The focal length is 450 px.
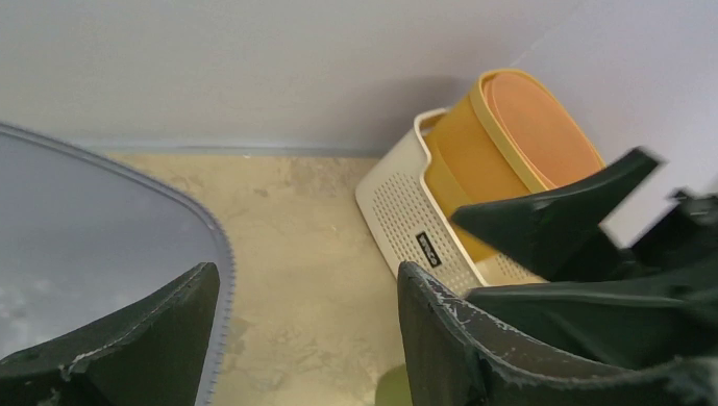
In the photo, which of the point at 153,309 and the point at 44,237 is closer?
the point at 153,309

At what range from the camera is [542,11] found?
29.48 inches

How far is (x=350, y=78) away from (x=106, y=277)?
1.740 ft

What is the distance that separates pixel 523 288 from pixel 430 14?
0.53 m

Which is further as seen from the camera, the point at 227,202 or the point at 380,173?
the point at 380,173

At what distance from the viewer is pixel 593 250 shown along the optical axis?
0.27m

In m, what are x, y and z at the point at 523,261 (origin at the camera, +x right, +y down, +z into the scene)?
(0.104, 0.037, 0.293)

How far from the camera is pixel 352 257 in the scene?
74.7 centimetres

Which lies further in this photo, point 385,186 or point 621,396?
point 385,186

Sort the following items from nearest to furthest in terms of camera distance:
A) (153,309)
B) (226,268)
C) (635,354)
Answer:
(153,309)
(635,354)
(226,268)

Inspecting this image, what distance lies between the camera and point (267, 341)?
587mm

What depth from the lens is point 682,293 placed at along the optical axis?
17.7 centimetres

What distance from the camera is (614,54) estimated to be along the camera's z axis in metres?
0.75

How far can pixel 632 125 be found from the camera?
74.1 centimetres

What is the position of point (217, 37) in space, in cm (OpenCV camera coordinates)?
(-16.8, -19.5, 51.7)

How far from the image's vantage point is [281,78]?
2.061ft

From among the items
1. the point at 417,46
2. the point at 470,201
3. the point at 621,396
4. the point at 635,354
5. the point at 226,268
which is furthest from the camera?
the point at 417,46

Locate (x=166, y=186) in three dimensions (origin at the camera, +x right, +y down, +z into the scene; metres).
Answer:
(-0.123, -0.010, 0.279)

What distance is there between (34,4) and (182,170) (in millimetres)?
286

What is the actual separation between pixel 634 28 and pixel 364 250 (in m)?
0.56

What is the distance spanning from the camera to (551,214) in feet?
0.92

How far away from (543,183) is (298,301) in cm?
36.3

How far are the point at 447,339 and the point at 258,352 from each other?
1.743ft
